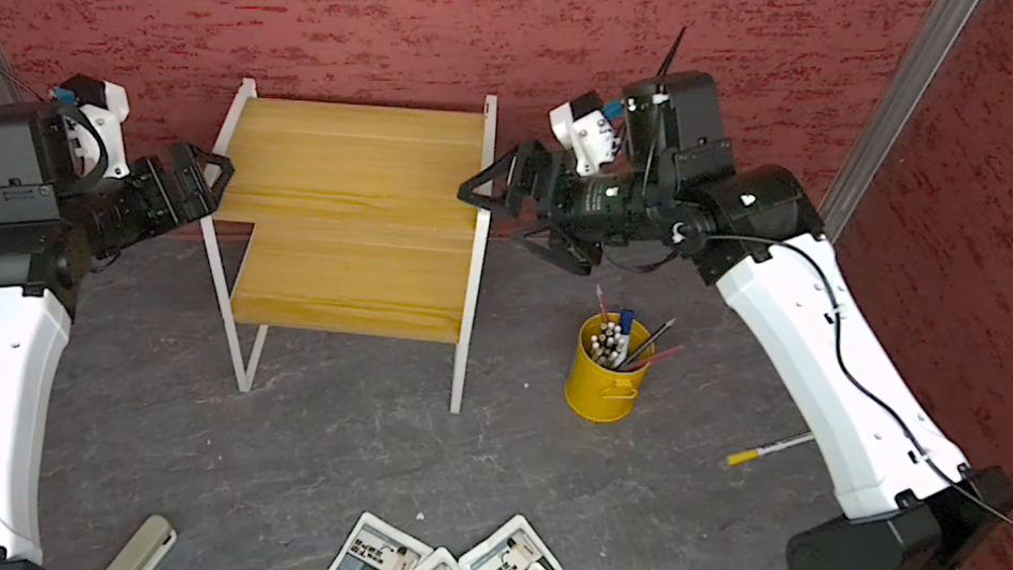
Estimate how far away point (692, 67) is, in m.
1.034
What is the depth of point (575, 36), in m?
0.988
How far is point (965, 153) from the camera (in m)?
0.953
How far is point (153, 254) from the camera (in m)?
1.214
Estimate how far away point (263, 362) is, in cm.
108.3
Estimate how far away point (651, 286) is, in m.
1.190
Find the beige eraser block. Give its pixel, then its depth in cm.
(142, 557), 87.2 cm
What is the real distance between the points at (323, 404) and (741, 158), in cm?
70.9
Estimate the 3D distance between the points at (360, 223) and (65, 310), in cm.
32.9
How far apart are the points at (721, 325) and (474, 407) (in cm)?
39.6
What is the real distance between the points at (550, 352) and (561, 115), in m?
0.461
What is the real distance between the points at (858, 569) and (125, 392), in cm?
88.1
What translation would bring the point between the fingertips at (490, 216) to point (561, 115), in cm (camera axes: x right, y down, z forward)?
6.2, -8.8, -3.0
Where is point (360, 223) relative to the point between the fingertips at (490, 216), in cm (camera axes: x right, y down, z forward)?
-12.8, 0.1, 5.5
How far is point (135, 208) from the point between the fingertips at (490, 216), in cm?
32.1
